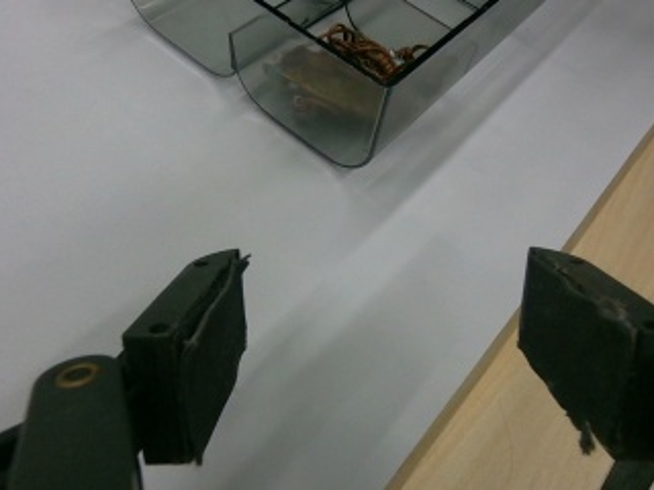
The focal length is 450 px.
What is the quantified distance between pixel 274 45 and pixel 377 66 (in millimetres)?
48

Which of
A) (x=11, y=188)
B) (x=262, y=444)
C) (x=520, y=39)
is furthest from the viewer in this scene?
(x=520, y=39)

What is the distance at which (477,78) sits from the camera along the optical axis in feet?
0.616

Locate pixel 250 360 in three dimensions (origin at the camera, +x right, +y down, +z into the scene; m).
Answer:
(-0.021, 0.032, 0.123)

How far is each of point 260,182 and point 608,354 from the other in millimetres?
115

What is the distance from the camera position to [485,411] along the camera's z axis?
0.451 feet

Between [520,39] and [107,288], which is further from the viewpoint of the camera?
[520,39]

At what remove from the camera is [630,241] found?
16.8 cm

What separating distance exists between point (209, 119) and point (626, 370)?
14.8 centimetres

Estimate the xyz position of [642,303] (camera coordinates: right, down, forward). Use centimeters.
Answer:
(5.1, 0.9, 6.8)

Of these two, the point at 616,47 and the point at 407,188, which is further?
the point at 616,47

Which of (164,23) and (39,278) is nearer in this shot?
(39,278)

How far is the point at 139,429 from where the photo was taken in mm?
69

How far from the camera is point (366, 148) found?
14.1 centimetres

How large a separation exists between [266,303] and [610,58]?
201 millimetres

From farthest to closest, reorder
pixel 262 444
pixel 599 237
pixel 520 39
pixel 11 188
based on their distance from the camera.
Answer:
pixel 520 39 → pixel 599 237 → pixel 11 188 → pixel 262 444

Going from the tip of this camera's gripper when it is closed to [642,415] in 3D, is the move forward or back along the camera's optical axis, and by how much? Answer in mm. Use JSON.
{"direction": "back", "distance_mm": 48}

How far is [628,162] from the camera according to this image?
0.179m

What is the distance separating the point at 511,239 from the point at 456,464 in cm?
7.5

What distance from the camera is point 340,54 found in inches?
4.68

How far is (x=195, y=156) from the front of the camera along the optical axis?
0.509 feet

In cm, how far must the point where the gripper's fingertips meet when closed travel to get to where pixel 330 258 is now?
3.1

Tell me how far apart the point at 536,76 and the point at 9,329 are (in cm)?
21.5

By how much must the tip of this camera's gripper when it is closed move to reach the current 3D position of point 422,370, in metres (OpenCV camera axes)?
(0.012, 0.029, 0.013)

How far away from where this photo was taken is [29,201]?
5.56 inches

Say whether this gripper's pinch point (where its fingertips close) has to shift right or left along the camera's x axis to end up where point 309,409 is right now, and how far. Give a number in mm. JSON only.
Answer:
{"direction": "left", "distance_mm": 20}

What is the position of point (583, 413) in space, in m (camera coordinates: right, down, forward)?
(0.044, 0.029, 0.073)
